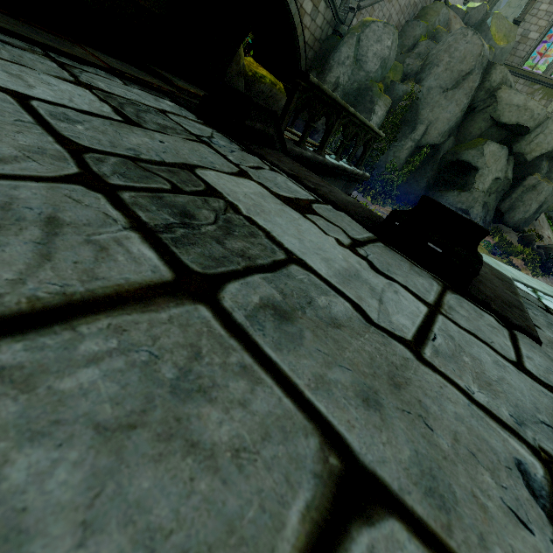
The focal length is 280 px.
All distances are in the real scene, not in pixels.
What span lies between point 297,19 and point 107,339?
16231mm

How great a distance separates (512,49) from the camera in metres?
23.2

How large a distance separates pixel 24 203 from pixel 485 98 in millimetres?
19207

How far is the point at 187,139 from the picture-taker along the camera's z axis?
2007 millimetres

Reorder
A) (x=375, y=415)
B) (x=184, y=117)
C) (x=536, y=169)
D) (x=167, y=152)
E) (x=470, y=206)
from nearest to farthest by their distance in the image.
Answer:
(x=375, y=415), (x=167, y=152), (x=184, y=117), (x=470, y=206), (x=536, y=169)

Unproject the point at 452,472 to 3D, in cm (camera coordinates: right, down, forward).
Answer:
(39, 43, 62)

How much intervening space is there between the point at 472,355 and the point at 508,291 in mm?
1805

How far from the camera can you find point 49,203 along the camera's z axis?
76cm

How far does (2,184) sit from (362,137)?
674 centimetres

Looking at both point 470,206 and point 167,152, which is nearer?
point 167,152

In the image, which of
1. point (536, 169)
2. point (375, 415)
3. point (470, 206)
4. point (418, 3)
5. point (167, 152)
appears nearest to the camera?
point (375, 415)

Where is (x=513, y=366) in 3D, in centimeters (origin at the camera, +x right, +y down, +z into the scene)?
(106, 40, 125)

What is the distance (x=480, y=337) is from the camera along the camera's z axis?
1361mm

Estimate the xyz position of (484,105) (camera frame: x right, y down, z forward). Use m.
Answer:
(10.28, -8.47, 13.91)

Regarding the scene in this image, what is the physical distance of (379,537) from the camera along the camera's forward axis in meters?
0.44

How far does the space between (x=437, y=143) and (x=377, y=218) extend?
1578 centimetres

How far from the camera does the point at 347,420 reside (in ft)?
1.97

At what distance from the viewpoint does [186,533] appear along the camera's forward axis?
1.14 ft

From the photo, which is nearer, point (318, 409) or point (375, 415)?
point (318, 409)

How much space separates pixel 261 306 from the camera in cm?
80

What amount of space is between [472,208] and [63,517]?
17403 millimetres

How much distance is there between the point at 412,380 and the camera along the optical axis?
839 mm

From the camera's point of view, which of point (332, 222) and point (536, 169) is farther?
point (536, 169)
